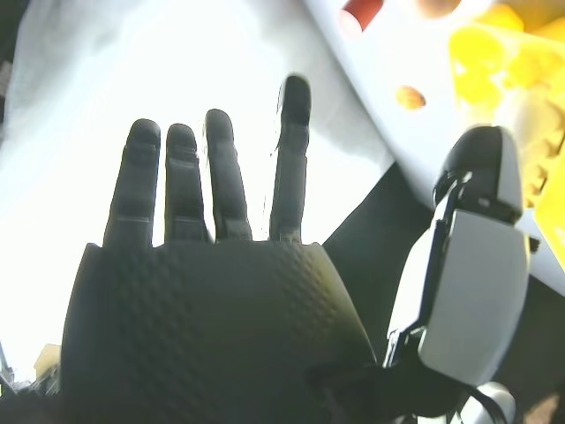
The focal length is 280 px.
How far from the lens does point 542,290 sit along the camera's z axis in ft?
1.97

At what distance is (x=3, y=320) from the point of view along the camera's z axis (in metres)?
0.31

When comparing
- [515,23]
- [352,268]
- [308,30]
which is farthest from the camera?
[352,268]

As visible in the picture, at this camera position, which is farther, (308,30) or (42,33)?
(308,30)

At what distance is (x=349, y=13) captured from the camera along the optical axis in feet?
0.74

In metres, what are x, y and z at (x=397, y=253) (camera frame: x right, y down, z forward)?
(0.309, 0.093, 0.765)

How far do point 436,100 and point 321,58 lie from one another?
18.2 cm

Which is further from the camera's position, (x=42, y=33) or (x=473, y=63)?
(x=42, y=33)

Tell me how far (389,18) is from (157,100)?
0.876ft

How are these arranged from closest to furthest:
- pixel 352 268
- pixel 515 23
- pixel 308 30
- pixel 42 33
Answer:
pixel 515 23
pixel 42 33
pixel 308 30
pixel 352 268

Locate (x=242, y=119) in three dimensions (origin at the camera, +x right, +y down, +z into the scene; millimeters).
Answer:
(-60, -140, 390)

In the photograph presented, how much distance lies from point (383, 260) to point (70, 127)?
713 mm

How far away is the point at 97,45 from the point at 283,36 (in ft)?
0.72

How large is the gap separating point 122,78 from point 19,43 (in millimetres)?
99

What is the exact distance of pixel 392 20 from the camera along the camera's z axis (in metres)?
0.26

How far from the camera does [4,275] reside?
12.49 inches

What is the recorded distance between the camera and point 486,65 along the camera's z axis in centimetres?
18.7

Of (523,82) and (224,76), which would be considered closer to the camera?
(523,82)

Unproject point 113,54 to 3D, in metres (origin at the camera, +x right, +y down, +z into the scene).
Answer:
(-0.187, -0.180, 0.293)

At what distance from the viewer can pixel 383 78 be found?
1.212 feet

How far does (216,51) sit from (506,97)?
300mm

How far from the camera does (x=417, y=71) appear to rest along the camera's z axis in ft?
0.98

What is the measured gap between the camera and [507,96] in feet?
0.63
